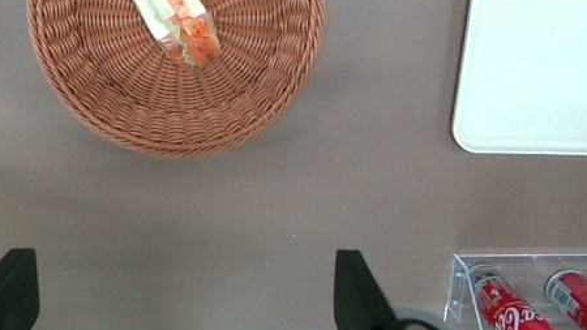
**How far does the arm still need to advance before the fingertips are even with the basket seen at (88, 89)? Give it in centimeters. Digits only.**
38

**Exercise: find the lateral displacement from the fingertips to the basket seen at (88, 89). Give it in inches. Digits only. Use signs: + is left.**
5

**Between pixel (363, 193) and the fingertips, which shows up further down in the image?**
the fingertips

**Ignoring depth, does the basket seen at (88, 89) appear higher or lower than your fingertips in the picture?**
higher

